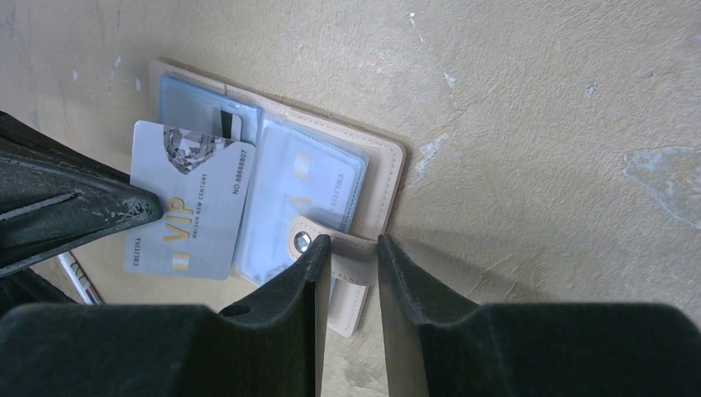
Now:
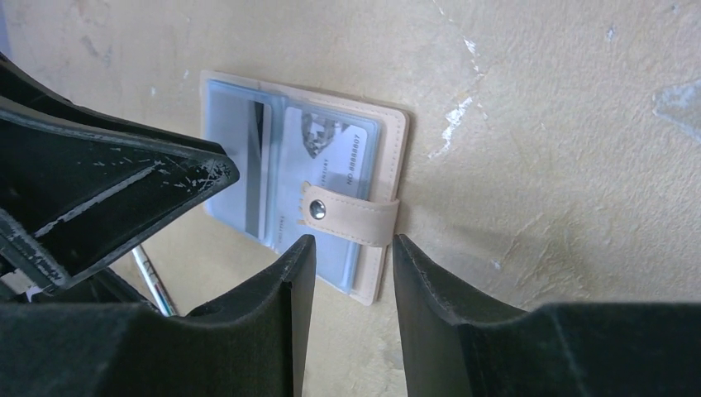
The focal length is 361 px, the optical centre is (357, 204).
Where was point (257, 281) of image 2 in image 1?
on the gripper
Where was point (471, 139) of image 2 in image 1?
[445, 175]
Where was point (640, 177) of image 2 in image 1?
[605, 230]
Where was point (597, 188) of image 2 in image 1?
[565, 236]
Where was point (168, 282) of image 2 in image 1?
[101, 286]
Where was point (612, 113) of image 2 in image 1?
[585, 168]
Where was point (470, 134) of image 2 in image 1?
[445, 170]
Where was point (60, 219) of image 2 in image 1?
out of view
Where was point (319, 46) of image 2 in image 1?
[282, 54]
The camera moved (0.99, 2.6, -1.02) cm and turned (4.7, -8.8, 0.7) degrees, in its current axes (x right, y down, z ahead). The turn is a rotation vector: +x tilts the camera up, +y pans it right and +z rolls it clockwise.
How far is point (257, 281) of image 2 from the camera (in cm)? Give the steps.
In image 1: it moves with the camera, so can't triangulate
Estimated depth: about 9.4 cm
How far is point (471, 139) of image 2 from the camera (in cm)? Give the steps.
In image 1: (445, 175)
Lens distortion: small
Without the rotation = (445, 175) rotated by (-4.7, 8.8, -0.7) degrees = (506, 203)
Parallax in y = 203 - 139 = 64 px
Pixels from centre = 203 - 204 = -1 px
Depth = (focal length * move down - pixels from centre * move ahead) / parallax = (361 * 2.6 - (-1) * (-1.02)) / 64 = (938.6 - 1.02) / 64 = 937.58 / 64 = 14.6 cm
